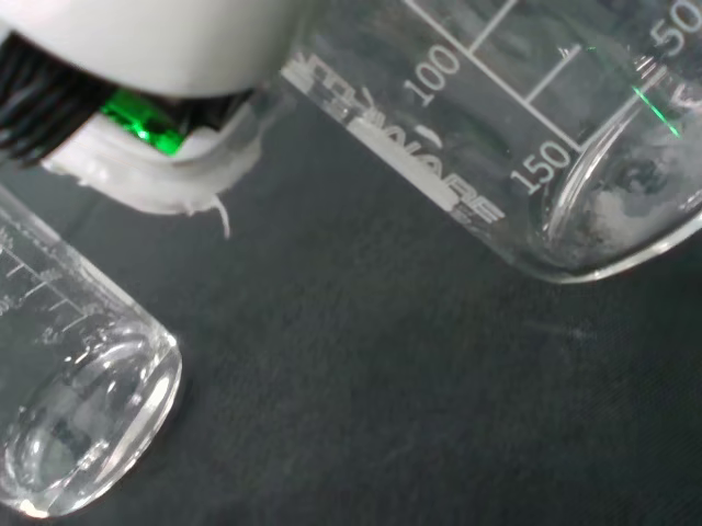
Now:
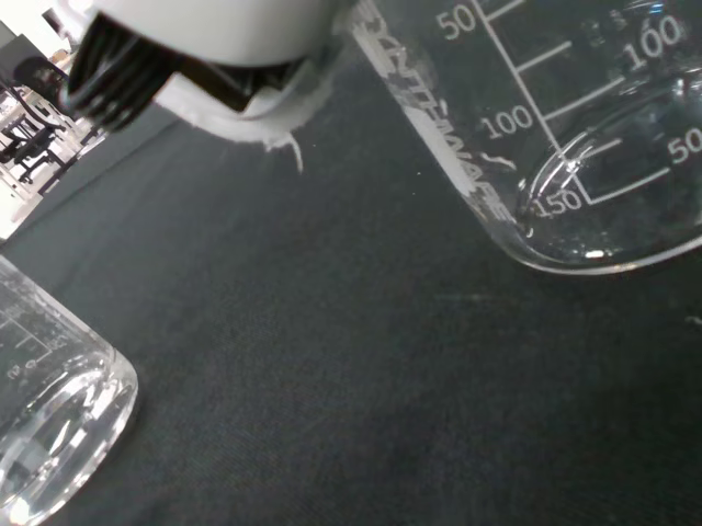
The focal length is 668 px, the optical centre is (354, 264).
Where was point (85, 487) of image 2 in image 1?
[133, 470]
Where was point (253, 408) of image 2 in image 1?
[322, 418]
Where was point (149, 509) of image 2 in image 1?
[212, 514]
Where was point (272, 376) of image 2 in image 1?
[340, 383]
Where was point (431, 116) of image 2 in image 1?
moved
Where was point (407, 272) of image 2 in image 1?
[493, 287]
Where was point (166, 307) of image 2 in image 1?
[201, 270]
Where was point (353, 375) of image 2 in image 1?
[439, 403]
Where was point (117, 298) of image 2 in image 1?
[142, 246]
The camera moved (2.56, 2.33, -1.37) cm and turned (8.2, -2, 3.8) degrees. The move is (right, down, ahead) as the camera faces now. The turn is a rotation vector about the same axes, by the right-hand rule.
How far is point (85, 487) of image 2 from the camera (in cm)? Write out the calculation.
Match in image 1: (133, 470)
Lens distortion: small
Corrected for the turn = (133, 470) rotated by (-8.2, 2, -3.8) degrees = (165, 592)
Shift in y = 592 − 487 = 105 px
Pixels from centre = 592 − 264 = 328 px
Depth = (focal length × move down − pixels from centre × move ahead) ÷ shift = (668 × 2.33 − 328 × (-1.37)) ÷ 105 = (1556.44 − (-449.36)) ÷ 105 = 2005.8 ÷ 105 = 19.1 cm
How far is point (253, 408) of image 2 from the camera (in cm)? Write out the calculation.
Match in image 1: (322, 418)
Lens distortion: small
Corrected for the turn = (322, 418) rotated by (-8.2, 2, -3.8) degrees = (358, 524)
Shift in y = 524 − 408 = 116 px
Pixels from centre = 524 − 264 = 260 px
Depth = (focal length × move down − pixels from centre × move ahead) ÷ shift = (668 × 2.33 − 260 × (-1.37)) ÷ 116 = (1556.44 − (-356.2)) ÷ 116 = 1912.64 ÷ 116 = 16.5 cm
